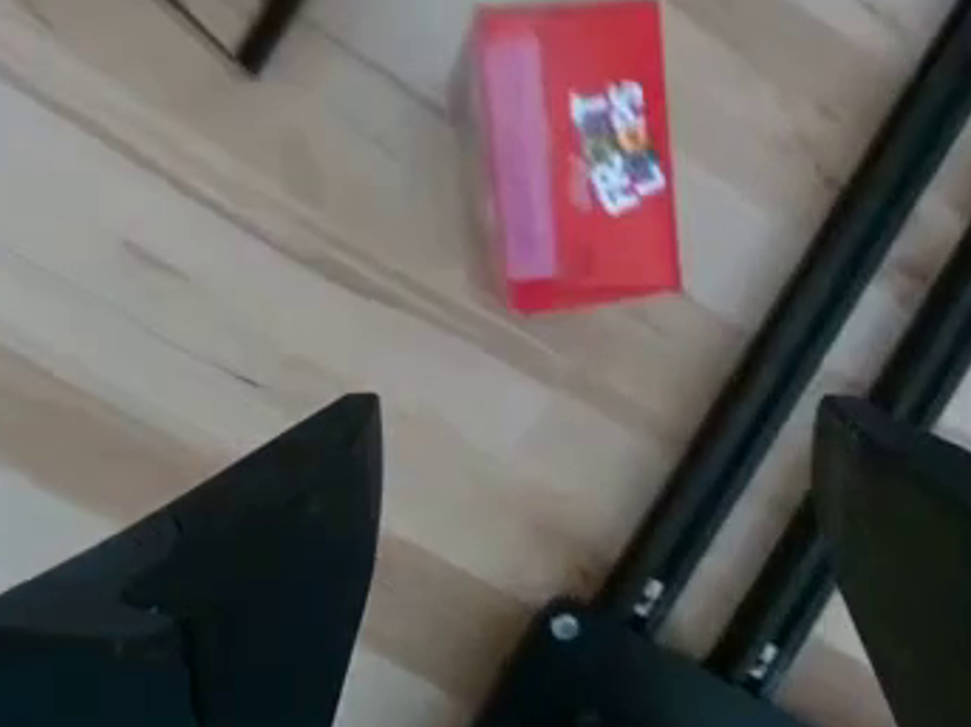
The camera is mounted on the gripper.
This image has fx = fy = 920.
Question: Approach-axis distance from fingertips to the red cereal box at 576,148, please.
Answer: 11.2 centimeters

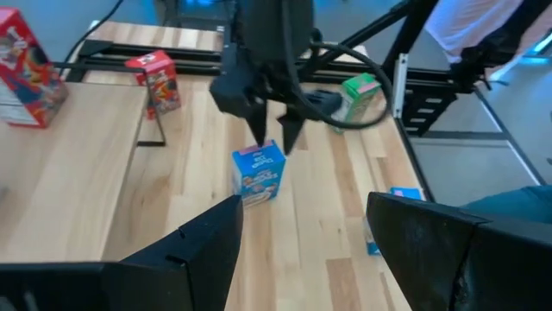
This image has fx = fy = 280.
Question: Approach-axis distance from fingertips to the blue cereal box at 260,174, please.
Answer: 29.1 centimeters

